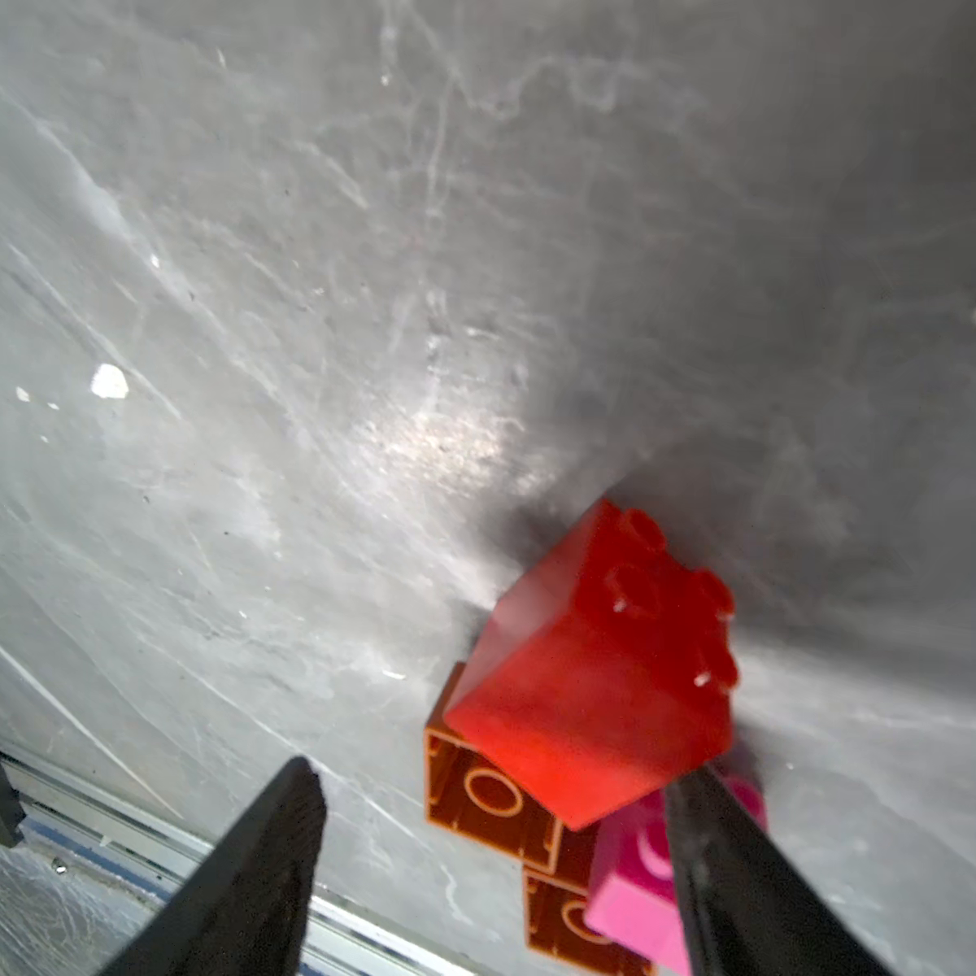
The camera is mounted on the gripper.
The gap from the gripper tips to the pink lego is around 0.04m.
